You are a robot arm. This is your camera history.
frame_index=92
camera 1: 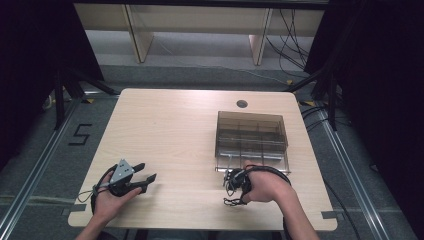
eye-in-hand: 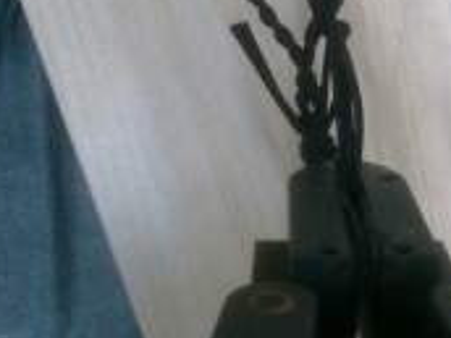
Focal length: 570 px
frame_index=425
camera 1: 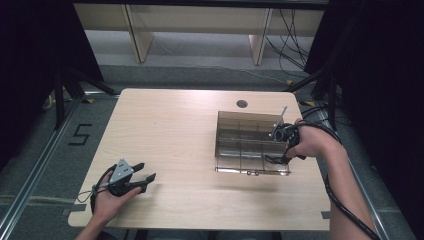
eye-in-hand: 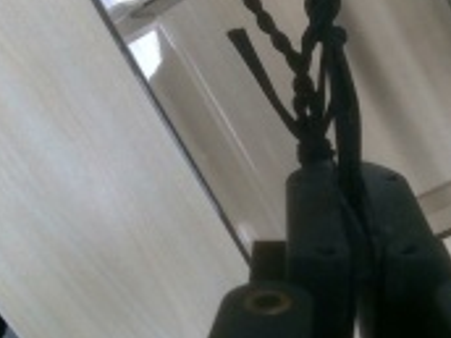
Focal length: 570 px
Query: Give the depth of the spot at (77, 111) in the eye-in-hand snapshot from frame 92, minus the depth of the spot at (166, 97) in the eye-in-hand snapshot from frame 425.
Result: -66 millimetres.
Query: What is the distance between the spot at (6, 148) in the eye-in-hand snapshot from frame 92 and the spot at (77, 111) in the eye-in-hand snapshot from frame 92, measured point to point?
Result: 69 millimetres.
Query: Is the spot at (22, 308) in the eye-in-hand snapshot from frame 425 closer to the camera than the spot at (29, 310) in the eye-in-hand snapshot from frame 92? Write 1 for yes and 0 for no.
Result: 0
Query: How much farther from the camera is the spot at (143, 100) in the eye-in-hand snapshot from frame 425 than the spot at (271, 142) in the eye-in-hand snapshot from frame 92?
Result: 77 millimetres.
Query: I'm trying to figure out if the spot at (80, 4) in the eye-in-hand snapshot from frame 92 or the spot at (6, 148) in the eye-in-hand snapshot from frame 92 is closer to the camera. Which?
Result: The spot at (80, 4) in the eye-in-hand snapshot from frame 92.
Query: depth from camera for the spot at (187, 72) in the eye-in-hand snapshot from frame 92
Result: 144 millimetres.
